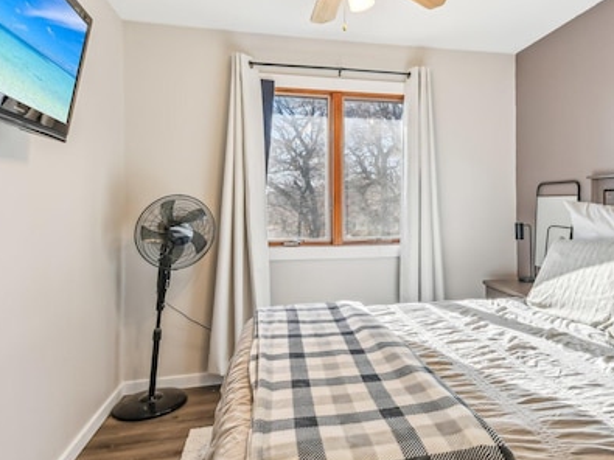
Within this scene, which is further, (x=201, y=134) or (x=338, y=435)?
(x=201, y=134)

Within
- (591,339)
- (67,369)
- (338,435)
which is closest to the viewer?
(338,435)

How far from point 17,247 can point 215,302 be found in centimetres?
138

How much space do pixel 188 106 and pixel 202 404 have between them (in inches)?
76.6

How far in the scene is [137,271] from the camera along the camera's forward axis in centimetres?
319

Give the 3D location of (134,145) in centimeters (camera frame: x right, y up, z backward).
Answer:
(-112, 58, -315)

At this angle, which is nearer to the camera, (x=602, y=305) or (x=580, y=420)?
(x=580, y=420)

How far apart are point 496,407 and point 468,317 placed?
94 centimetres

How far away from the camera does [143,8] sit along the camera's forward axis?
288cm

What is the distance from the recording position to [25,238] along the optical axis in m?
1.99

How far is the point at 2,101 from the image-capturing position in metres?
1.49

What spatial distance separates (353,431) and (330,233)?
2.39 metres

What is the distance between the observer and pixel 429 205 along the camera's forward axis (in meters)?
3.23

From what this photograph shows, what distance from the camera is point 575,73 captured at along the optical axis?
8.66 feet

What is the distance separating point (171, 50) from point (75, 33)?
133 cm

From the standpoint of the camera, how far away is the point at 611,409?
111cm

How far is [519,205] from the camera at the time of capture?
3.35 meters

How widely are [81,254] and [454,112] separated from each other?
2.65 metres

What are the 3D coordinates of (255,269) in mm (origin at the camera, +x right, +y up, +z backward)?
(-326, -261, -3154)

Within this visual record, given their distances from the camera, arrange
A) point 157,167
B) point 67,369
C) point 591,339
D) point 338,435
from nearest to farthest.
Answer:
point 338,435 → point 591,339 → point 67,369 → point 157,167

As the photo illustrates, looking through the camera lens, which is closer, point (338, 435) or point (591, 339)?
point (338, 435)

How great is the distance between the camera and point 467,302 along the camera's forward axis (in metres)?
2.44

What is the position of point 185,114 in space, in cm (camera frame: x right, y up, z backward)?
(-81, 80, -317)
